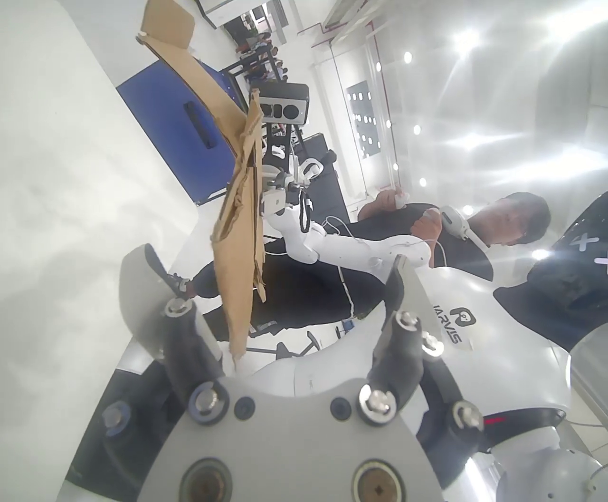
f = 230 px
Depth check: which is nearer the camera, pixel (48, 272) or pixel (324, 165)?
Pixel (48, 272) is in front.
Give the range difference of pixel (254, 18) relative to pixel (289, 364). Use m.
Approximately 4.747 meters.
Estimate the distance from the camera to pixel (478, 342). Use m.
It's about 0.312 meters away.
Range to pixel (426, 67), in m?
Around 4.650 meters.
So how far away from us is pixel (58, 422) in this picture, in m?
About 0.226 meters from the camera.
